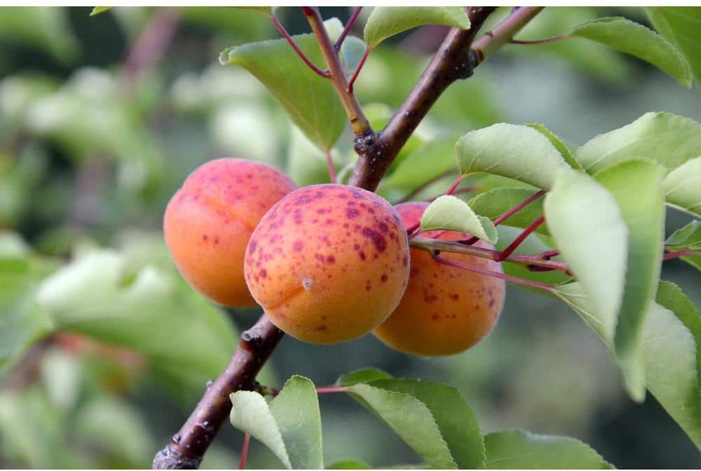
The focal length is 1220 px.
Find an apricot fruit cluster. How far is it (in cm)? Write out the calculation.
Position in the image: (326, 262)
Opposite edges: (166, 208), (497, 318)
Span in the image = sqrt((497 - 166)**2 + (318 - 208)**2) = 349 px
True span ~ 10.7 cm
Depth = focal length * true span / span in the image = 1220 * 10.7 / 349 = 37.4 cm
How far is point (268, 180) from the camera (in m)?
0.422
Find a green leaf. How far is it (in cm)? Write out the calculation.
Position in the image: (641, 257)
Opposite edges: (633, 397), (639, 160)
Span in the image = sqrt((639 - 633)**2 + (397 - 160)**2) = 237 px
True span ~ 5.9 cm
Depth = focal length * true span / span in the image = 1220 * 5.9 / 237 = 30.4 cm
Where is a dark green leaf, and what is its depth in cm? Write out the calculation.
Position in the image: (638, 45)
Opposite edges: (587, 22), (690, 70)
Span in the image = sqrt((690 - 587)**2 + (70 - 22)**2) = 114 px
True span ~ 3.7 cm
Depth = focal length * true span / span in the image = 1220 * 3.7 / 114 = 39.6 cm
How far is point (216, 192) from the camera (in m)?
0.417
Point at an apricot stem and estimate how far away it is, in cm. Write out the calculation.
Position in the image: (495, 273)
Opposite edges: (433, 258), (554, 290)
Span in the image = sqrt((554 - 433)**2 + (290 - 258)**2) = 125 px
True span ~ 3.8 cm
Depth = focal length * true span / span in the image = 1220 * 3.8 / 125 = 37.1 cm
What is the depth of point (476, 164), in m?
0.366
